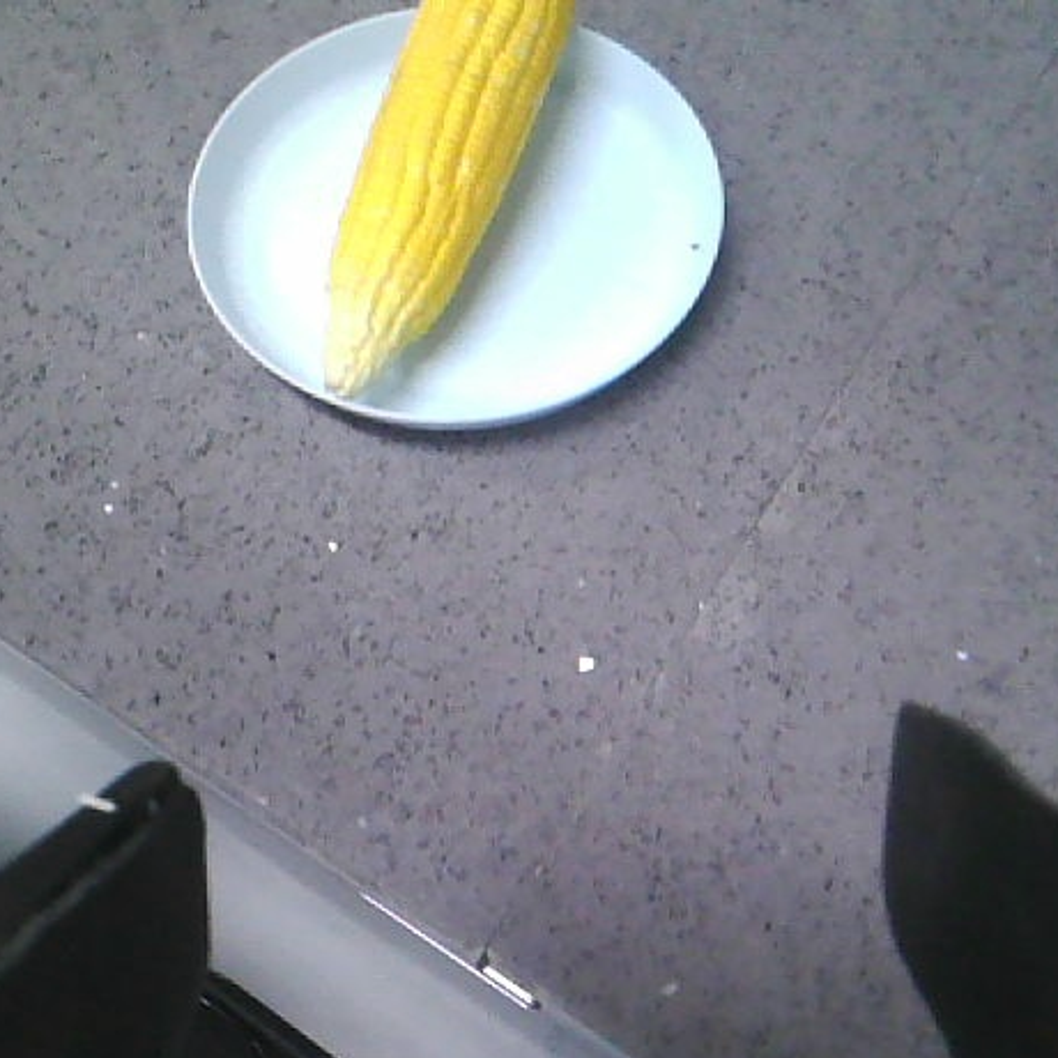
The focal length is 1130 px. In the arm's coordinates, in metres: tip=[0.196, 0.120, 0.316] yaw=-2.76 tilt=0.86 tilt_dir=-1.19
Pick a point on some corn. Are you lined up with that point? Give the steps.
Corn: pixel (479, 58)
Spot straight below the gripper: (566, 1024)
Offset right in the picture ≈ -0.020 m
Offset up in the picture ≈ 0.283 m
Picture right, in the arm's axes = (cos(yaw), sin(yaw)) = (cos(-2.76), sin(-2.76)) = (-0.928, -0.372)
Picture up, in the arm's axes = (-sin(yaw), cos(yaw)) = (0.372, -0.928)
Move = offset right · picture right + offset up · picture up = -0.020 · (-0.928, -0.372) + 0.283 · (0.372, -0.928) = (0.124, -0.255) m
Target = tip + move = (0.196, 0.120) + (0.124, -0.255) = (0.320, -0.135) m
Length of the move = √(0.124² + (-0.255)²) = 0.284 m
Lined up (within 0.02 m)? 0.284 ≥ 0.02, so no
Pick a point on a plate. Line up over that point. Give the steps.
Plate: pixel (596, 254)
Spot straight below the gripper: (566, 1024)
Offset right in the picture ≈ 0.018 m
Offset up in the picture ≈ 0.249 m
Picture right, in the arm's axes = (cos(yaw), sin(yaw)) = (cos(-2.76), sin(-2.76)) = (-0.928, -0.372)
Picture up, in the arm's axes = (-sin(yaw), cos(yaw)) = (0.372, -0.928)
Move = offset right · picture right + offset up · picture up = 0.018 · (-0.928, -0.372) + 0.249 · (0.372, -0.928) = (0.076, -0.238) m
Target = tip + move = (0.196, 0.120) + (0.076, -0.238) = (0.272, -0.118) m
Length of the move = √(0.076² + (-0.238)²) = 0.250 m
Lined up to begin with (within 0.02 m)? 0.250 ≥ 0.02, so no
